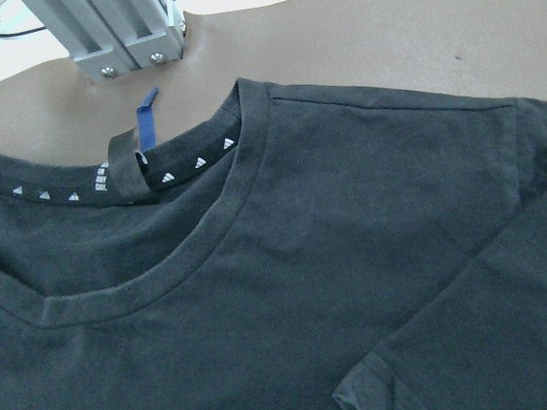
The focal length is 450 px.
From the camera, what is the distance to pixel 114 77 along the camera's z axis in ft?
0.939

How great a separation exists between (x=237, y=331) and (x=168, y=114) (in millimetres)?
138

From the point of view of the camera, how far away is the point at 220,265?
224mm

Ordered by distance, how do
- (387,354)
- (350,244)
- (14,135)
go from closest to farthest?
(387,354), (350,244), (14,135)

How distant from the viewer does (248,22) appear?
286 mm

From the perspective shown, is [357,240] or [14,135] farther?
[14,135]

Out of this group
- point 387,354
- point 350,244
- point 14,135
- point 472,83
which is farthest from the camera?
point 14,135

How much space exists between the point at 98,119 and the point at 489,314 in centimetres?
24.4

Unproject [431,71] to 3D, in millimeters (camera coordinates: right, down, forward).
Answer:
(89, -75, 247)

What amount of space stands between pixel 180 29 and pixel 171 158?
86 mm

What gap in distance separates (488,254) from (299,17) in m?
0.182

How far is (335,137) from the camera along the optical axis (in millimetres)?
239

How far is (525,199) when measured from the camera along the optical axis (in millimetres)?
202

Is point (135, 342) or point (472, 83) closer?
point (135, 342)

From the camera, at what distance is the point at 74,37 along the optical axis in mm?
258

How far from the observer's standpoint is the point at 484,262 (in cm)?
19.5

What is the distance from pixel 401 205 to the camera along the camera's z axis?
21.6cm

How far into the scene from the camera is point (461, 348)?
0.605ft

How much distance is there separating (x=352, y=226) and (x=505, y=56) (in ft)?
0.427

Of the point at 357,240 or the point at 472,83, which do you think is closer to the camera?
the point at 357,240

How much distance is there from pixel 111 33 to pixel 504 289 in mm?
245

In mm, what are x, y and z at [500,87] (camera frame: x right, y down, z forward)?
(121, -63, 234)

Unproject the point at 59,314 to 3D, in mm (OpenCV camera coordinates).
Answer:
(-108, 55, 229)
